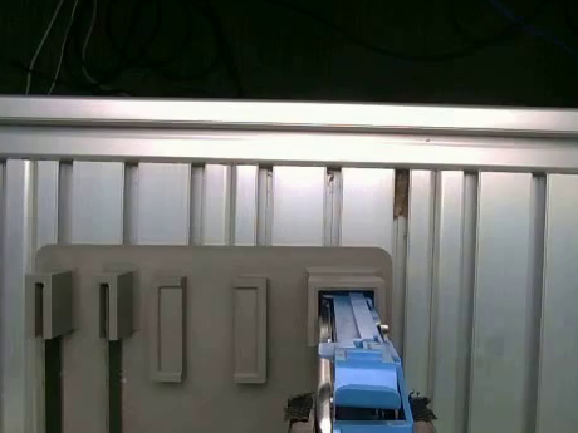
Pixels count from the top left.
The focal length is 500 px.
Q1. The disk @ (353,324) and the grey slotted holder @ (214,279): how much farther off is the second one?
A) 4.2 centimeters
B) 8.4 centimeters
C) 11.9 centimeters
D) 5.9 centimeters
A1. B)

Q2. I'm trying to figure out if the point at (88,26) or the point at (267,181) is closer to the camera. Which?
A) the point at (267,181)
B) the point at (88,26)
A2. A)

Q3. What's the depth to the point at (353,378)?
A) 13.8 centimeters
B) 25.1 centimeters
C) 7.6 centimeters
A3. A)

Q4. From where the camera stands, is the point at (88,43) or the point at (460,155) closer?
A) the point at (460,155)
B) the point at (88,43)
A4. A)

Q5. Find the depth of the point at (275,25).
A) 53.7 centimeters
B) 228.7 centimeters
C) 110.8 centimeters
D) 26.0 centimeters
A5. C)

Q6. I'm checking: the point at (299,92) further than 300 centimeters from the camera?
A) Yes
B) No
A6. B)

